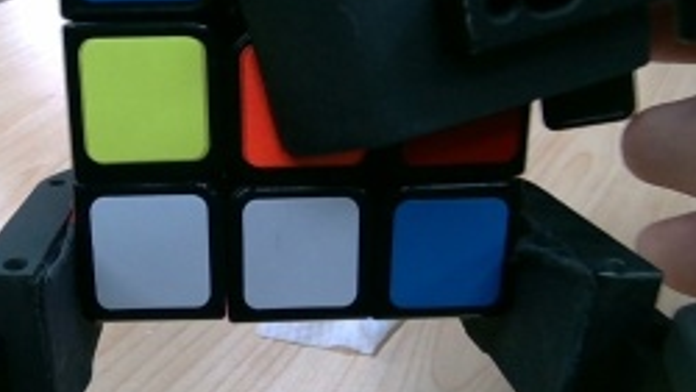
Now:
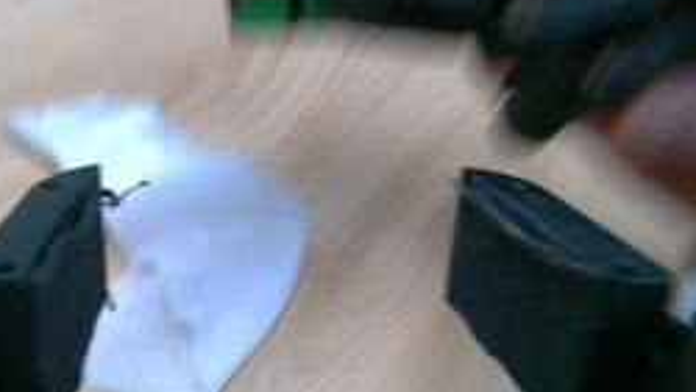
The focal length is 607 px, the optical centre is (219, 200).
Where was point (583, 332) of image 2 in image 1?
on the gripper
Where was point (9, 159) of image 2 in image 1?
hidden
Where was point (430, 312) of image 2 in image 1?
hidden
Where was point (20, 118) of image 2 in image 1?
hidden
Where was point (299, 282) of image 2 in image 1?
hidden
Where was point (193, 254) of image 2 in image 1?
hidden
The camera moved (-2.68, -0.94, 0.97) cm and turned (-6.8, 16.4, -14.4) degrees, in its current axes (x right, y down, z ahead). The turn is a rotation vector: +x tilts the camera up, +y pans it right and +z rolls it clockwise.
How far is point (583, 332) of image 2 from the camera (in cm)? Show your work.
Same point in image 1: it moves with the camera, so can't triangulate
Estimated depth ≈ 7.0 cm
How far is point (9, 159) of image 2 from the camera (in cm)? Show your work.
Same point in image 1: hidden, so can't triangulate
Estimated depth ≈ 22.8 cm
